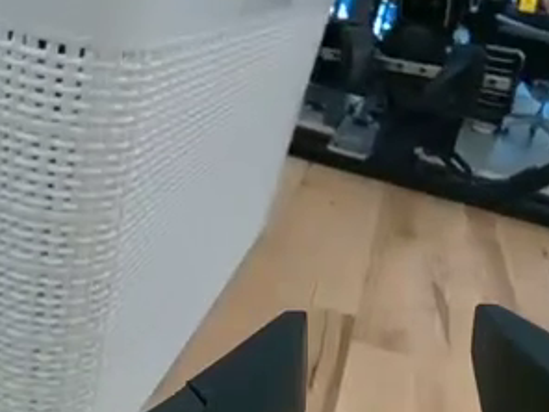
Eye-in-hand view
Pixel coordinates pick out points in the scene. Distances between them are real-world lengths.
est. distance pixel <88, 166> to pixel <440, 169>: 54.6 cm
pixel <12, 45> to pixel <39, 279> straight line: 7.0 cm
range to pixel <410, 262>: 49.5 cm
